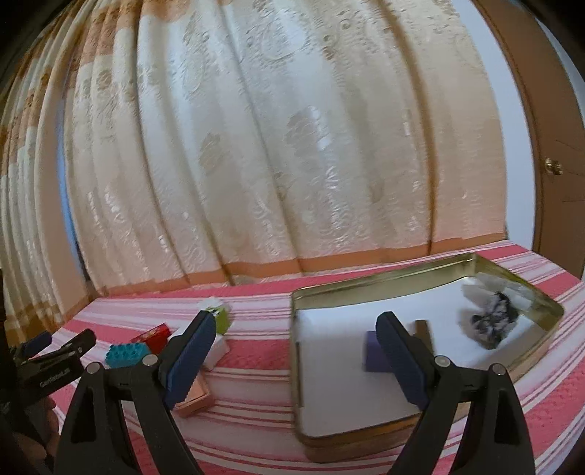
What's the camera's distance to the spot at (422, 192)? 359 mm
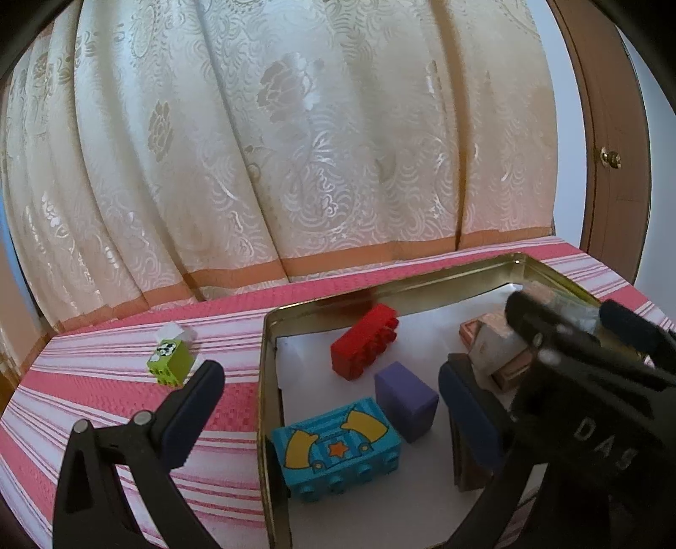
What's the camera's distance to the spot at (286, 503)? 104 mm
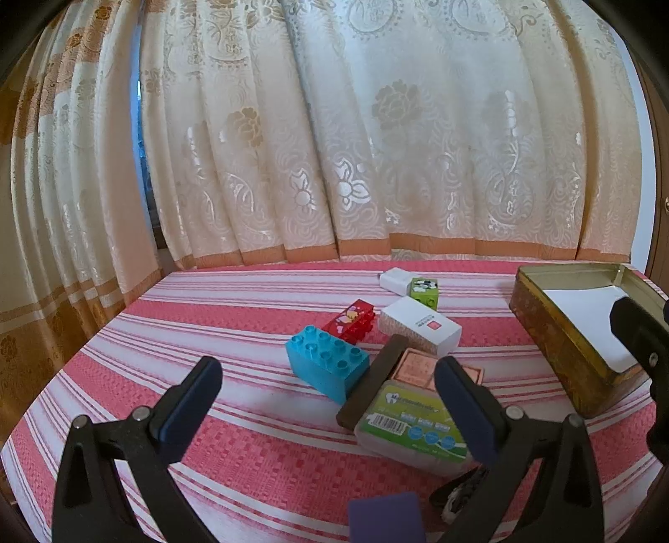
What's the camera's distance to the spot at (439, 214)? 377 mm
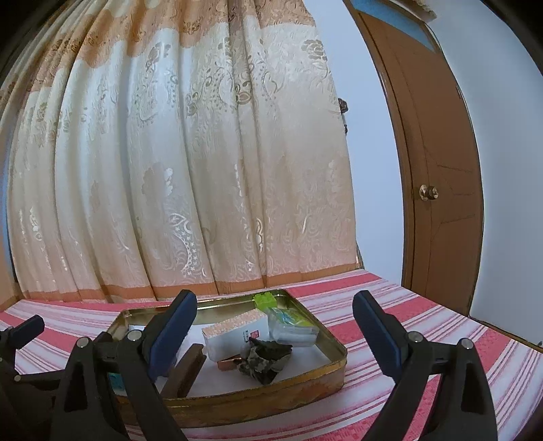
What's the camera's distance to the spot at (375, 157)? 575 mm
